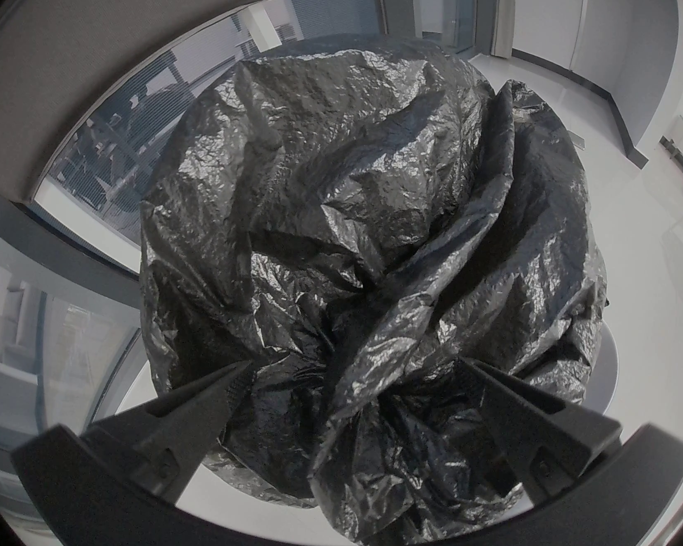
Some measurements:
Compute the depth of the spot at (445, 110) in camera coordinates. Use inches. ~3.5 inches.
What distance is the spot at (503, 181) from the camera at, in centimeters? ~10.0 centimeters.
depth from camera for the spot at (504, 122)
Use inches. ~4.8 inches.
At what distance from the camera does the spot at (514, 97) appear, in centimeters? ~13.8 centimeters.
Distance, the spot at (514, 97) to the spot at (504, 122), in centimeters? ~7.8 centimeters.
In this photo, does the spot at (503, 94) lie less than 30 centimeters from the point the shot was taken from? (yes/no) Yes.
